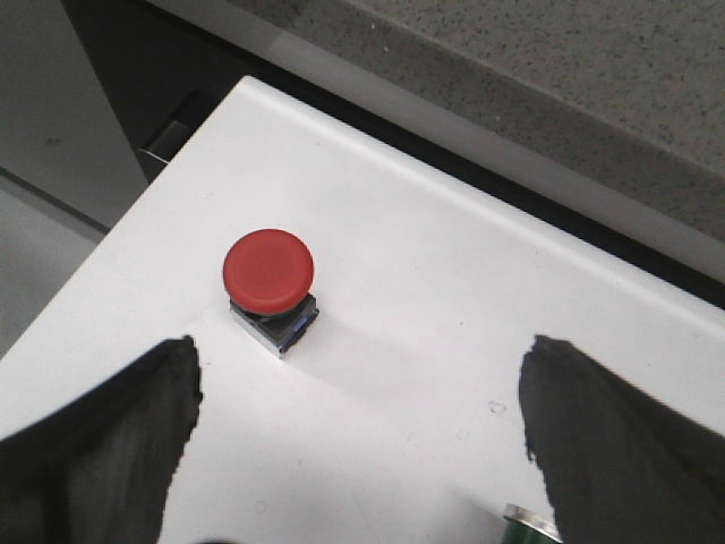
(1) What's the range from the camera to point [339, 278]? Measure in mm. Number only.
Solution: 313
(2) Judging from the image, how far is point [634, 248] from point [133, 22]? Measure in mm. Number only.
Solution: 373
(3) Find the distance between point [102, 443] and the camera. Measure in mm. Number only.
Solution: 78
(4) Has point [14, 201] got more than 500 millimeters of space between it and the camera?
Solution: Yes
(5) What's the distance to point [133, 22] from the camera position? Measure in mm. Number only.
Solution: 403
